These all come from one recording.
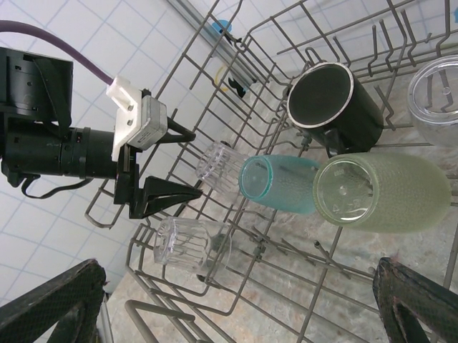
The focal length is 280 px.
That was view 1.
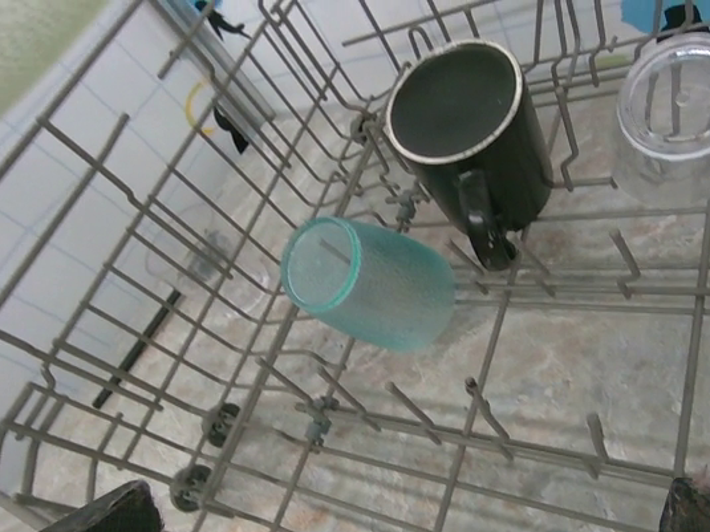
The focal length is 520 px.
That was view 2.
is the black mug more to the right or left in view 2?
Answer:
right
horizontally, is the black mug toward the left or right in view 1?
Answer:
right
